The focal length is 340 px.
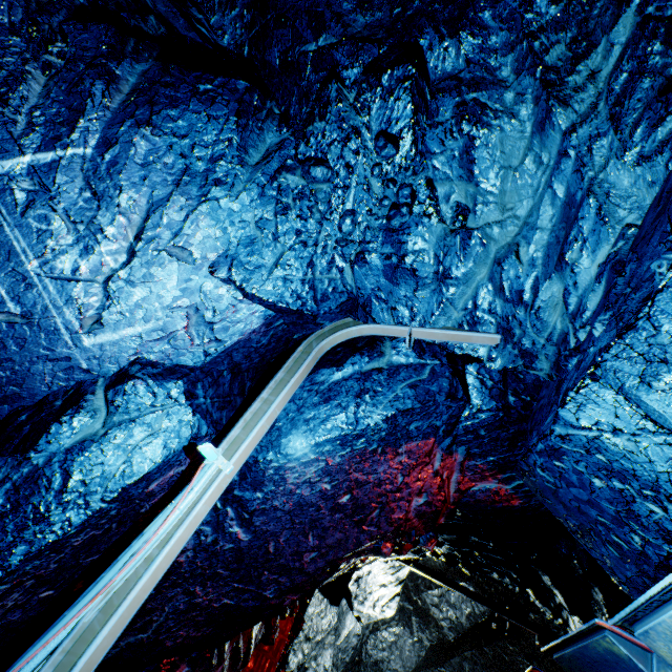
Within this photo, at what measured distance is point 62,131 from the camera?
84.1 inches

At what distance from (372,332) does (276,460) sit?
1.46 m

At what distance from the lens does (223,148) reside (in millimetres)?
2553

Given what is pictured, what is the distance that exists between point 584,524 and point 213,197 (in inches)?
137

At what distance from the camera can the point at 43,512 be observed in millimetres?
2205

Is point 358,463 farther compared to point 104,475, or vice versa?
point 358,463

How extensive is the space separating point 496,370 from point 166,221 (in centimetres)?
308

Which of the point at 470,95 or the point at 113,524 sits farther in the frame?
the point at 113,524

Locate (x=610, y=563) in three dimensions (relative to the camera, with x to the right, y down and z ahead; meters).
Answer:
(1.76, 1.46, 2.16)

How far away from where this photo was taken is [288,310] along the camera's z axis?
10.1 ft

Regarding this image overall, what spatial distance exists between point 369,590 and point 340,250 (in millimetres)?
11421

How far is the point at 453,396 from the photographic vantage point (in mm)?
3035

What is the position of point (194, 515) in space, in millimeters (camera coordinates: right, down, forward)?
(-914, 1158, 2174)

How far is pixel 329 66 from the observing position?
2473 mm

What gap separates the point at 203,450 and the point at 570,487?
2397 millimetres

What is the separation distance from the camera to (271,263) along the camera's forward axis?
2926mm

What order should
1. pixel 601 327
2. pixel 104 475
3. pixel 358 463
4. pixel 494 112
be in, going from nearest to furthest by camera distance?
1. pixel 601 327
2. pixel 494 112
3. pixel 104 475
4. pixel 358 463

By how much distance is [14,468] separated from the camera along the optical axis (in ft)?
7.31

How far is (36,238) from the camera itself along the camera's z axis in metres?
2.23

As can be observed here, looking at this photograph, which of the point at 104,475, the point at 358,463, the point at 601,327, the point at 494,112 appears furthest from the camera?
the point at 358,463

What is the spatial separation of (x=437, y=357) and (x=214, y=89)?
2789 mm

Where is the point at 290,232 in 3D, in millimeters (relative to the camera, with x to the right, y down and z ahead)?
(-392, -887, 2881)

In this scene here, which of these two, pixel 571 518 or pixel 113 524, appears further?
pixel 113 524
